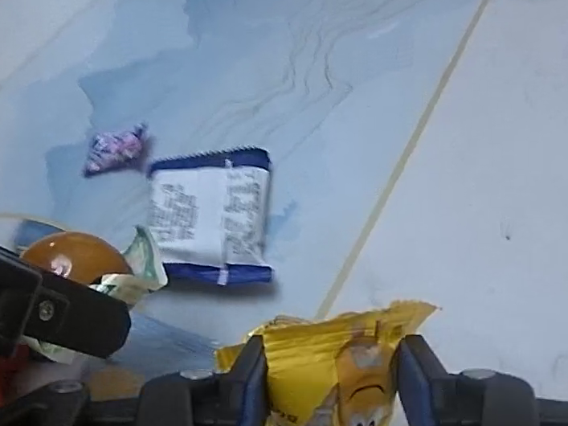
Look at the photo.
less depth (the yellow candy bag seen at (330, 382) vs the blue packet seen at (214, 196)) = the yellow candy bag
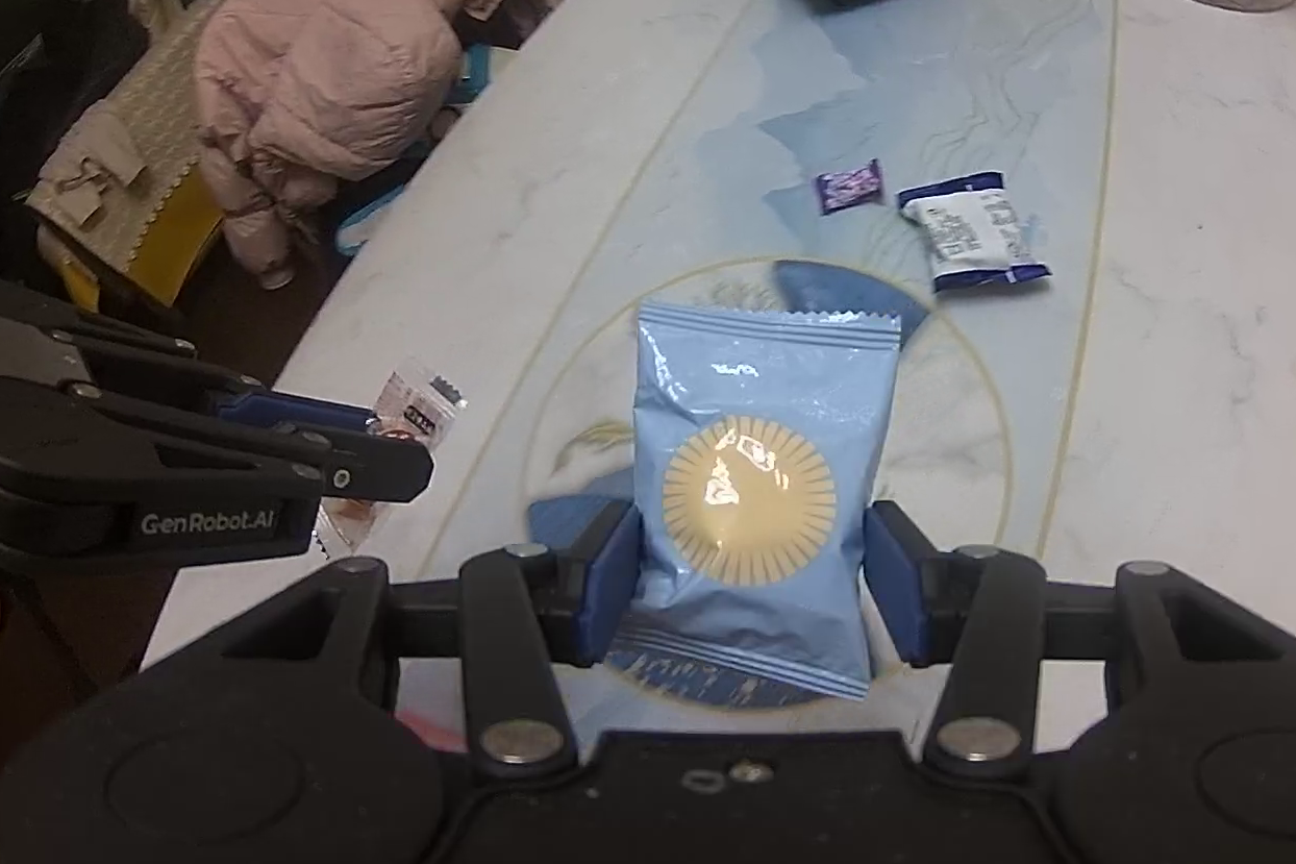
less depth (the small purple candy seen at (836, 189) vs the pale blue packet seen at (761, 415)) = the pale blue packet
